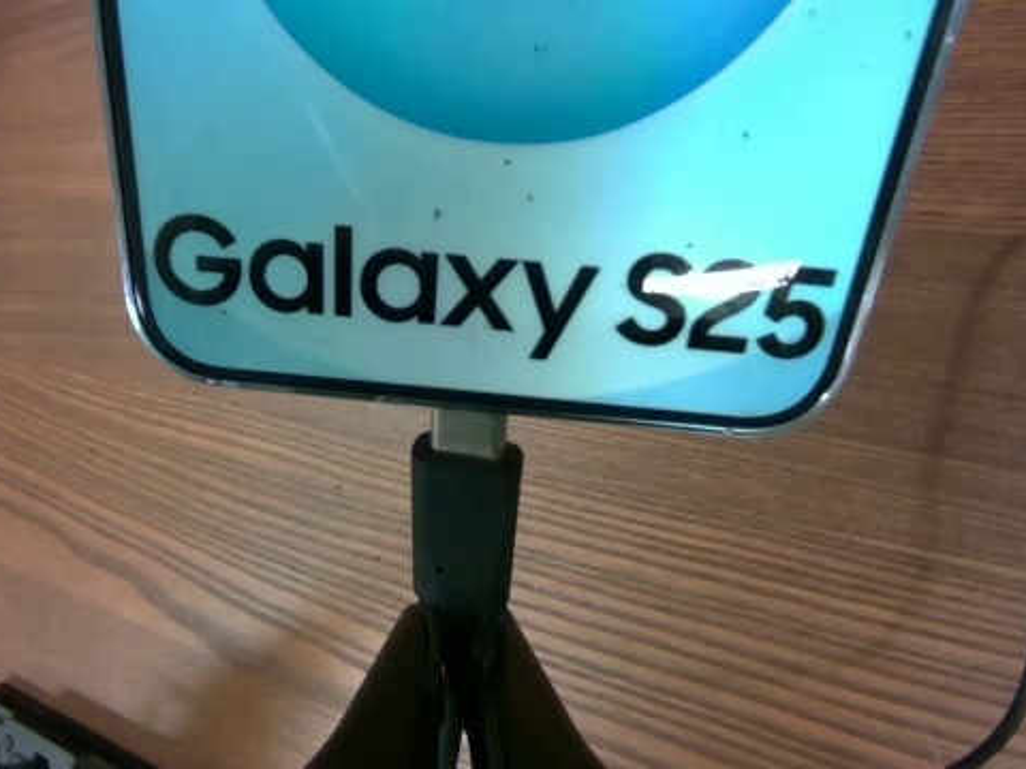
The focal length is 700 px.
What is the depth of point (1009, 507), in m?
0.24
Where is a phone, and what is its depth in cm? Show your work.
Location: (509, 214)
Opposite edges: (118, 215), (898, 215)
Size in the image = 898 − 118 = 780 px
True size ≈ 7.0 cm
Distance = focal length × true size ÷ size in the image = 700 × 7.0 ÷ 780 = 6.3 cm
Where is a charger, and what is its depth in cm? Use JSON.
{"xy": [467, 524], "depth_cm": 8.3}
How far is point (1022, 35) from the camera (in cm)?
24.7
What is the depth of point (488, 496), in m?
0.08
